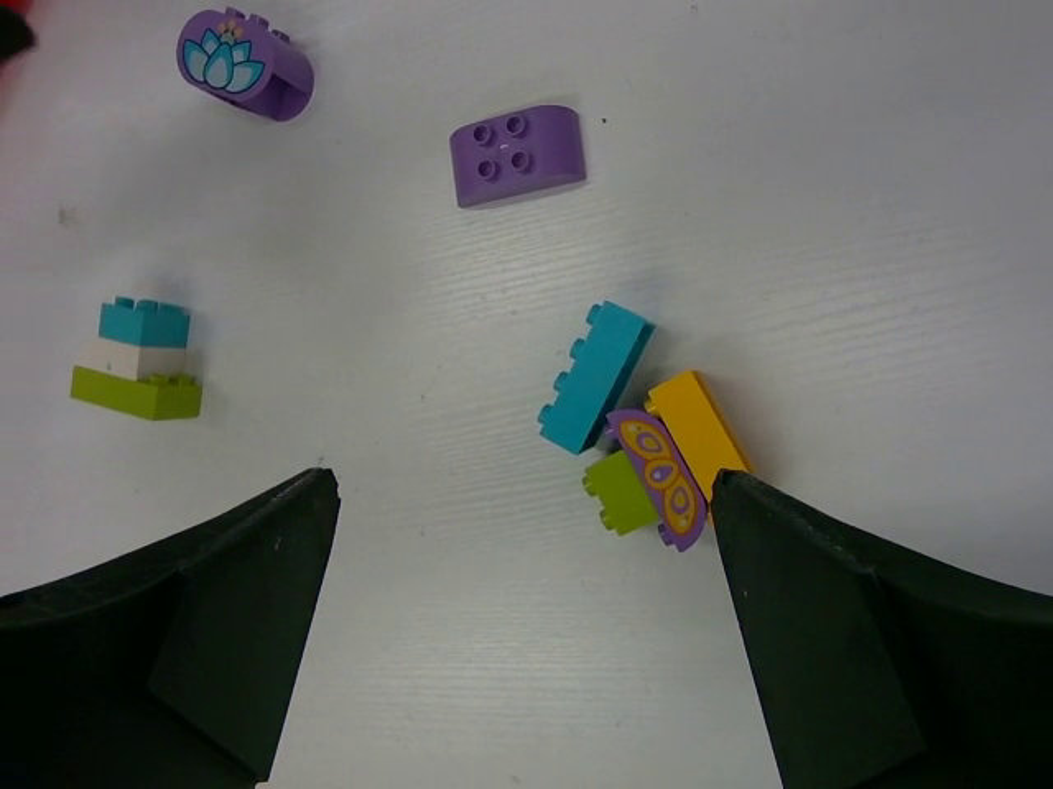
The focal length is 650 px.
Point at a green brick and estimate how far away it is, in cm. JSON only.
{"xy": [158, 398], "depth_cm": 34.5}
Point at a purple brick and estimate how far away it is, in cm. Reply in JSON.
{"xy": [524, 152], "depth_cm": 28.1}
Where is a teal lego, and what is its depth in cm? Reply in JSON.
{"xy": [604, 357], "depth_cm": 26.4}
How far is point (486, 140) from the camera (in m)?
0.29
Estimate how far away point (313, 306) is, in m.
0.34
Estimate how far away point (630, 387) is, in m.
0.29
